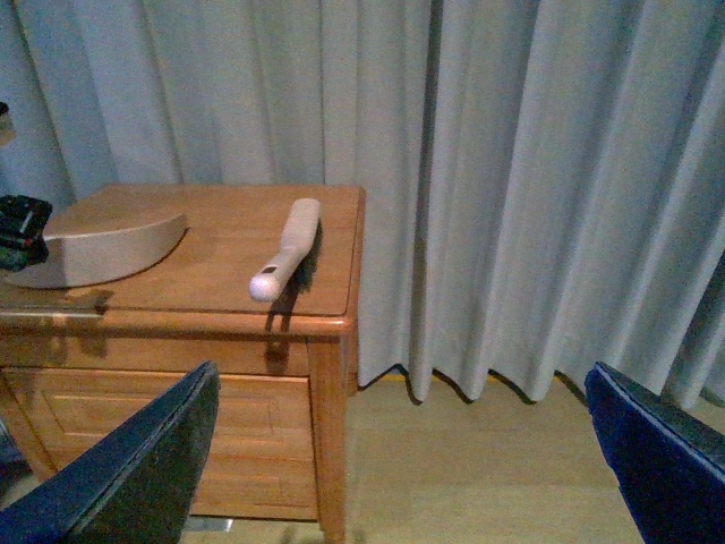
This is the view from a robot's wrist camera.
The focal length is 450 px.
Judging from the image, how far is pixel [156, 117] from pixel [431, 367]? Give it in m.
About 0.727 m, straight-line.

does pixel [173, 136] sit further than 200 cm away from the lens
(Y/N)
N

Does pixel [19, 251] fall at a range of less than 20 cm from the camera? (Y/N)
N

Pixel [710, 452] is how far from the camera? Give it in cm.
That's 7.0 cm.

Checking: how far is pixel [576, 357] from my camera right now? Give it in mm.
About 1046 mm from the camera.

